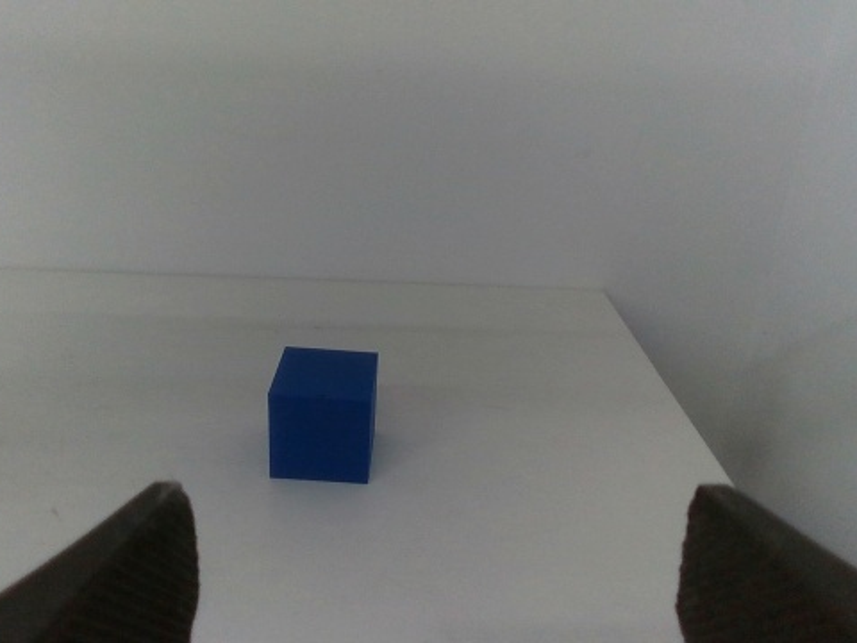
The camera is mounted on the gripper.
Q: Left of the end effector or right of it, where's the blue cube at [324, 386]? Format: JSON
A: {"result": "left"}
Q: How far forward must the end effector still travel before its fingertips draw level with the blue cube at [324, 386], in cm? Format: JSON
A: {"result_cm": 26.6}
